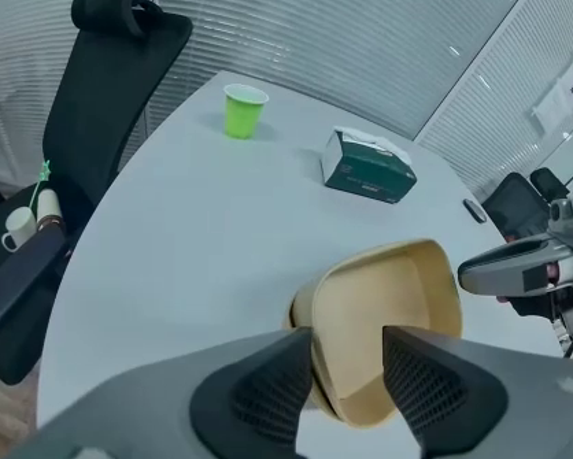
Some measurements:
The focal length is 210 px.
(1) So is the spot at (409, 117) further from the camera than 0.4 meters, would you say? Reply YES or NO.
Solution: YES
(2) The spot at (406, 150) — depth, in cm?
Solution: about 62.0 centimeters
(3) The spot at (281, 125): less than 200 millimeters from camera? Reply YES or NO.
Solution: NO
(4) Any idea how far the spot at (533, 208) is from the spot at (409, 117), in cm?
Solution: about 94.4 centimeters
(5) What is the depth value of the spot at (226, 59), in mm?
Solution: about 562 millimeters
